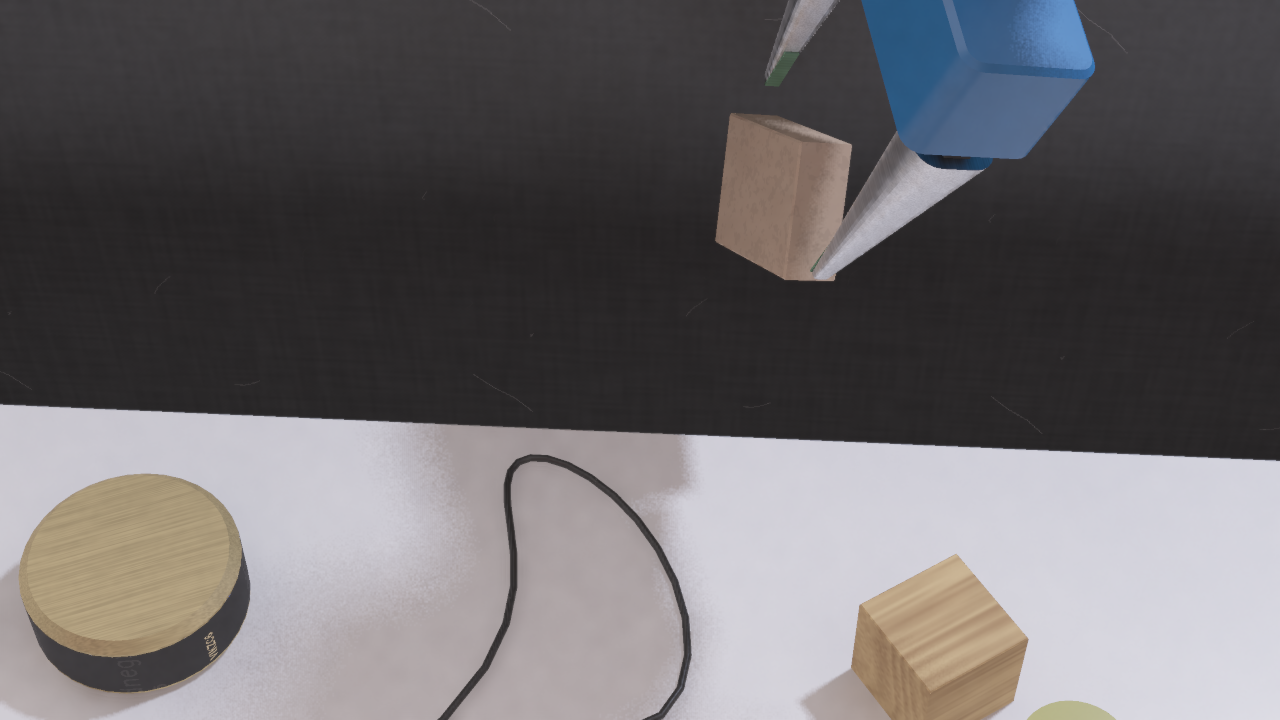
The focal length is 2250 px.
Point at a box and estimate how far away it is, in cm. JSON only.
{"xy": [781, 193], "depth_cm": 85.9}
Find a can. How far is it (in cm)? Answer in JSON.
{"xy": [135, 583], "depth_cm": 85.5}
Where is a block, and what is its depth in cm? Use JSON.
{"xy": [938, 647], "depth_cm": 82.5}
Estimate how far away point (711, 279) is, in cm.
104.0
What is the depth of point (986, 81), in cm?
71.0
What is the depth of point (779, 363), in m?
1.084
